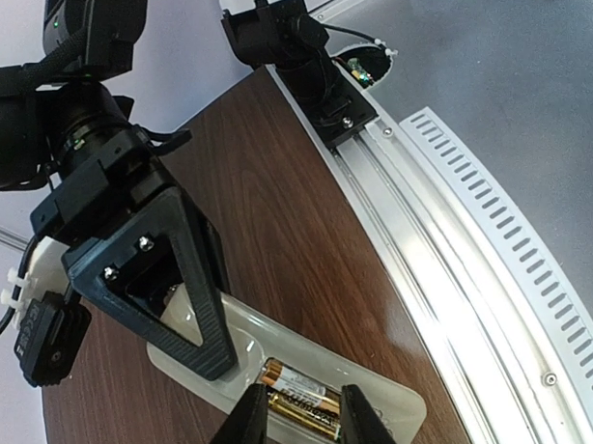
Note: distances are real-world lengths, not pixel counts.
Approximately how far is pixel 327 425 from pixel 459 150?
0.882 feet

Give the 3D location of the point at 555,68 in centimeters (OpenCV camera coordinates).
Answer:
(28.8, -17.5, 25.5)

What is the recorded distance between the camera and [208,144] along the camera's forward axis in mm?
470

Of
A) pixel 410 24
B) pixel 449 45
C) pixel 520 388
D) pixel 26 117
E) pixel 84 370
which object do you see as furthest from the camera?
pixel 84 370

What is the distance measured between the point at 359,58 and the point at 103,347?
0.56m

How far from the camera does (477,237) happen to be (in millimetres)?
243

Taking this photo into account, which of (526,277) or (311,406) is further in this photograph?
(526,277)

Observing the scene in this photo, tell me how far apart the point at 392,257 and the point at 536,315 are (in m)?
0.13

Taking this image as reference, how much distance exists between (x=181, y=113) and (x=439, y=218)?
0.47m

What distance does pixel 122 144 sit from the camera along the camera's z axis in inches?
4.71

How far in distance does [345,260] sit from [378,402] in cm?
18.2

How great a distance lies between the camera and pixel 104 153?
11.9 cm

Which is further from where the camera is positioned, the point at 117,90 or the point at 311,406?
the point at 117,90

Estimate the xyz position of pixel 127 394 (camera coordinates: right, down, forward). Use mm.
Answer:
(-225, 227, 350)

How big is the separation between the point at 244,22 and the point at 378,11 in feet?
0.88

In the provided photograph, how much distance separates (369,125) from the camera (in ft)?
1.12

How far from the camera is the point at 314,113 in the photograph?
1.227 feet

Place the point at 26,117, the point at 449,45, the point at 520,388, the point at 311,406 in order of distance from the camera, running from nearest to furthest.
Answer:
the point at 311,406, the point at 26,117, the point at 520,388, the point at 449,45

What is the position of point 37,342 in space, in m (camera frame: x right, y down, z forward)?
(-0.136, 0.061, 0.124)

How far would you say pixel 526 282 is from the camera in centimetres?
20.9

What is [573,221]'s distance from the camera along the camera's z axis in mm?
204

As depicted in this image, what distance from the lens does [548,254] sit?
0.21 metres

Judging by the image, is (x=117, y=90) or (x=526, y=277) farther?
(x=117, y=90)
